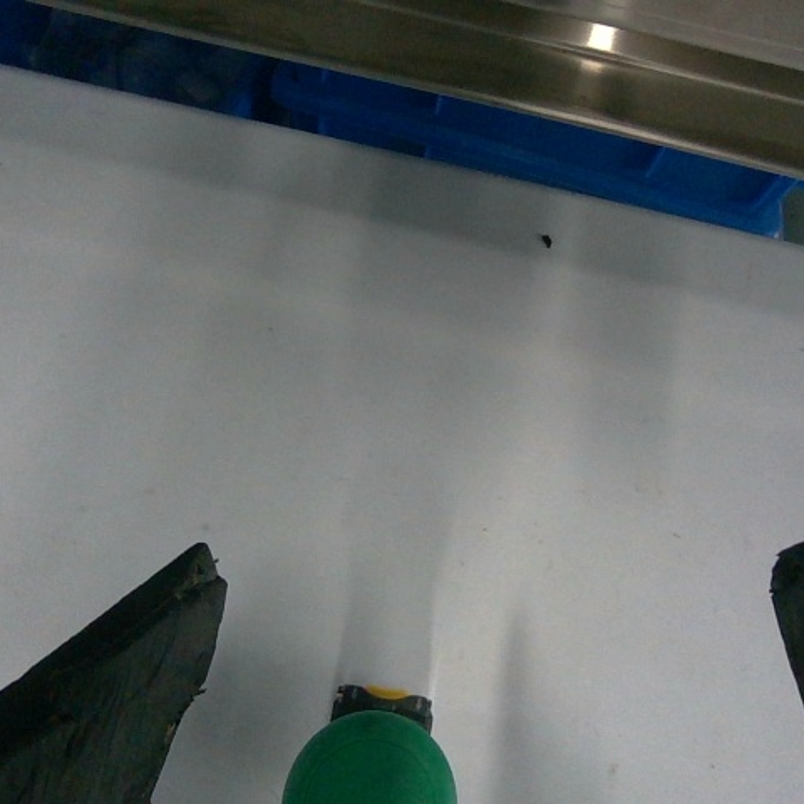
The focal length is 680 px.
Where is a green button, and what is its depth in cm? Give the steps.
Pixel: (369, 759)
Endpoints: (297, 757), (446, 757)
Size in the image = 446 - 297 = 149 px
Real size: about 3.3 cm
Depth = focal length * real size / size in the image = 680 * 3.3 / 149 = 15.1 cm
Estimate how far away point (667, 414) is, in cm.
25.6
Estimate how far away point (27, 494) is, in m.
0.228
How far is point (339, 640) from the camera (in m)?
0.221
